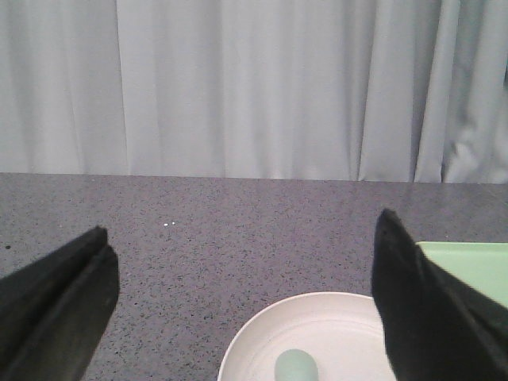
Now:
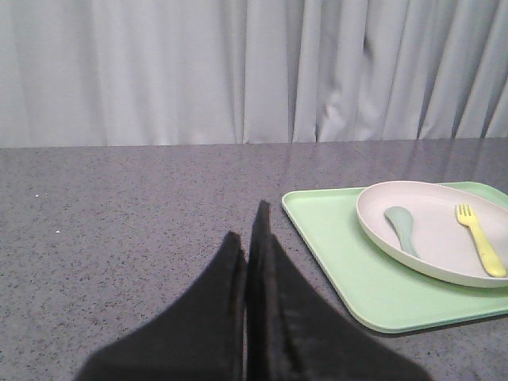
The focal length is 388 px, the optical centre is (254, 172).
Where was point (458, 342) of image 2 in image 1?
out of view
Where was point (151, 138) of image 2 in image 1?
[265, 171]
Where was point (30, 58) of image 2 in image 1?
[167, 96]
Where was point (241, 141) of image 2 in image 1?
[356, 178]
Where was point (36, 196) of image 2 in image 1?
[165, 225]
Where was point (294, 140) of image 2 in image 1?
[416, 180]
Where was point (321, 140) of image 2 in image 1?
[447, 181]
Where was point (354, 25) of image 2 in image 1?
[494, 56]
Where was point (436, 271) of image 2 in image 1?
out of view
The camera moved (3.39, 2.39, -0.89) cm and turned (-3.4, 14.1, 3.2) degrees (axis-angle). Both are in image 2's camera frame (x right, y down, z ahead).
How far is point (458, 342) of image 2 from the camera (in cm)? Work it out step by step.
In image 1: out of view, so can't triangulate
Estimated depth ≈ 36.5 cm
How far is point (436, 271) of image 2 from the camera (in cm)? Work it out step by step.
In image 1: out of view, so can't triangulate
Estimated depth ≈ 42.1 cm
